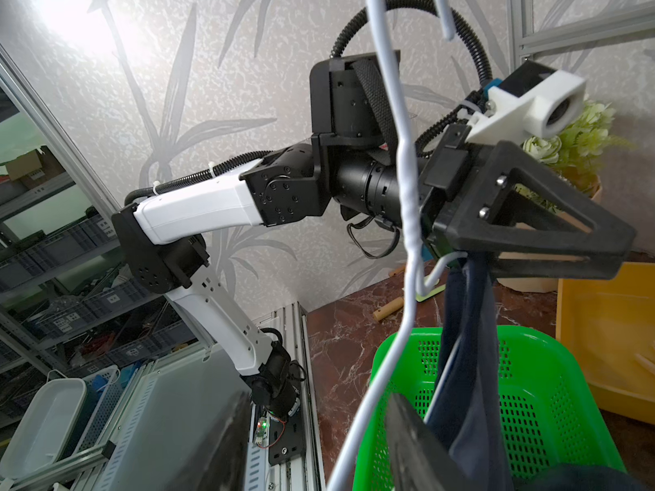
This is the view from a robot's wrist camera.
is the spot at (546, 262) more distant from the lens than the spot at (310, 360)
no
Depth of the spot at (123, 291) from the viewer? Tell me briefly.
Around 194.7cm.
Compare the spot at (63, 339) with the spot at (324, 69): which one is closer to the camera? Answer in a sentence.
The spot at (324, 69) is nearer the lens.
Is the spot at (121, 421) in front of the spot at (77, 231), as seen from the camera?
yes
